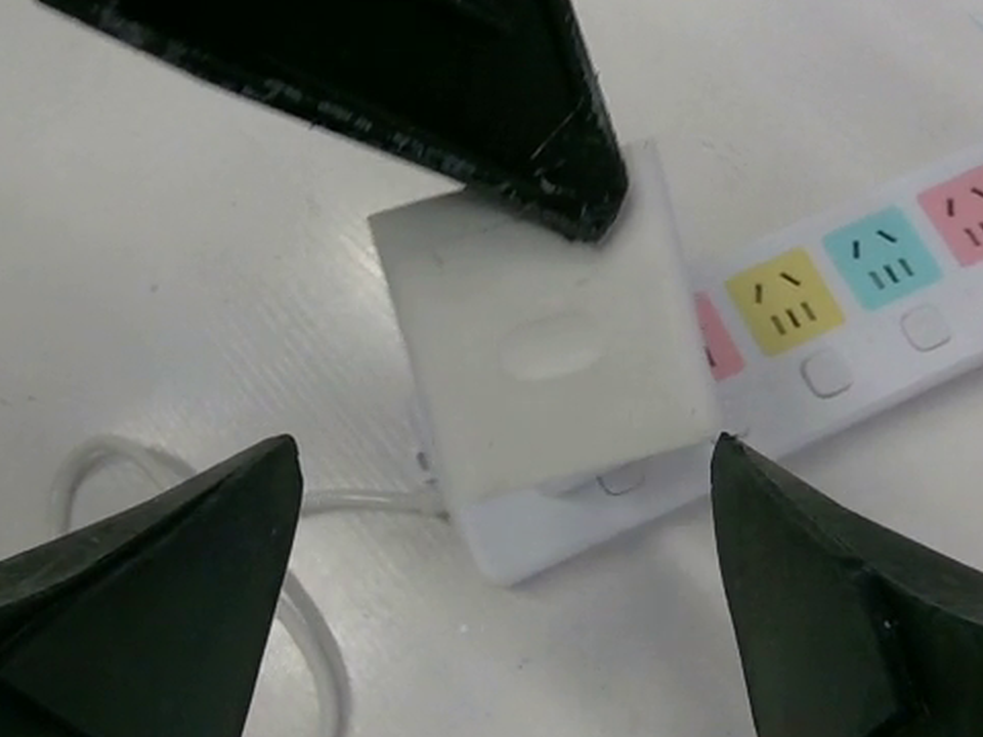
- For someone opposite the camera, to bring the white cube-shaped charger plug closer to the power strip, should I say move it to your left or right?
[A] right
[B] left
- [B]
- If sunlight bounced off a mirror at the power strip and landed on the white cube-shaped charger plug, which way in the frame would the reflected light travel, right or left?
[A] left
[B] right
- [A]
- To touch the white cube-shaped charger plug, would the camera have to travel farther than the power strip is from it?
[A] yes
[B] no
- [B]
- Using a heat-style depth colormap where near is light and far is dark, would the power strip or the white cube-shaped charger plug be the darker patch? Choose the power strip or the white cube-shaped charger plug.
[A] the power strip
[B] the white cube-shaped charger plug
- [A]
